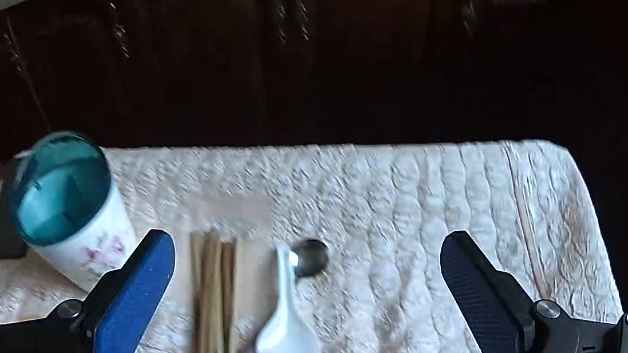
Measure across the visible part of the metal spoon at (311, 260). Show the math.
Physical span ≈ 4.0 cm
Opposite edges: (307, 238), (314, 276)
Span in the image = √((314 − 307)² + (276 − 238)²) = 39 px
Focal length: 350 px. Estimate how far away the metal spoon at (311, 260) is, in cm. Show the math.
Depth = focal length × physical span / span in the image = 350 × 4.0 / 39 = 35.9 cm
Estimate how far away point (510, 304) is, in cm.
6.8
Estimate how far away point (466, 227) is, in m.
0.35
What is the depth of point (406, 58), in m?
0.82
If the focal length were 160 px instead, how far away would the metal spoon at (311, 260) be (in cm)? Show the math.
Depth = focal length × physical span / span in the image = 160 × 4.0 / 39 = 16.4 cm
